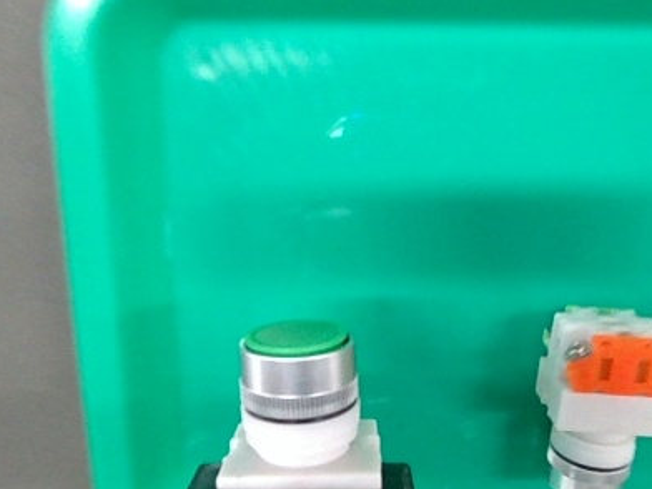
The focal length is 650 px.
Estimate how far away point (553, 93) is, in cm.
20.6
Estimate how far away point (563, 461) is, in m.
0.22
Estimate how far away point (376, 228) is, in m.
0.22
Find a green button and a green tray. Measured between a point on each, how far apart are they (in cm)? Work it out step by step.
Green button: pixel (286, 340), depth ~ 14.9 cm
Green tray: pixel (428, 135), depth ~ 21.2 cm
Difference across the image ~ 7.4 cm
Depth difference = 21.2 - 14.9 = 6.3 cm
Distance = sqrt(difference across the image**2 + depth difference**2) = sqrt(7.4**2 + 6.3**2) = 9.7 cm
